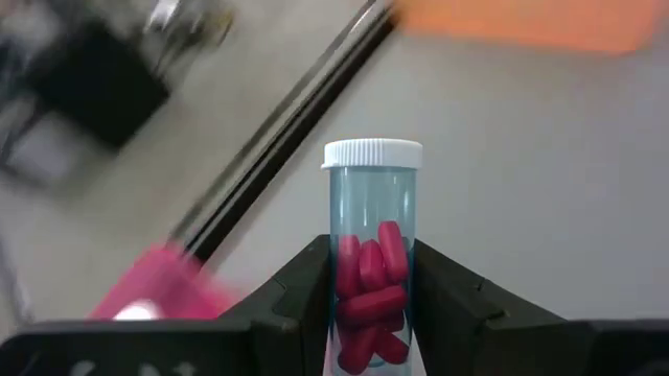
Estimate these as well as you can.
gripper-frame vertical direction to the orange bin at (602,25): up
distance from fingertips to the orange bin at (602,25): 30 cm
